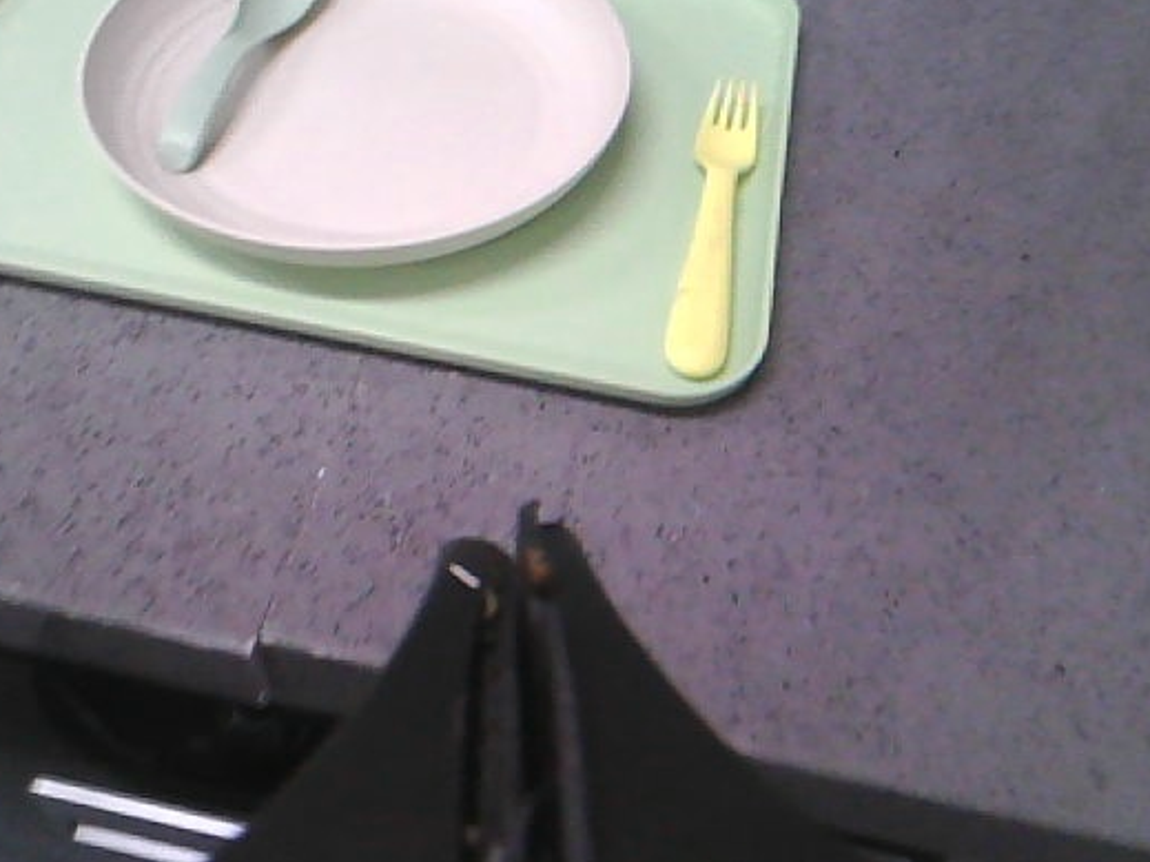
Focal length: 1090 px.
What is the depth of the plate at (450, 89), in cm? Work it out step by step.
Physical span ≈ 22.1 cm
Edge pixels: (83, 86), (628, 86)
Apparent span = 628 − 83 = 545 px
Depth = focal length × physical span / apparent span = 1090 × 22.1 / 545 = 44.2 cm
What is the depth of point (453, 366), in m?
0.389
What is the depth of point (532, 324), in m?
0.400
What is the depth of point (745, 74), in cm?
49.9
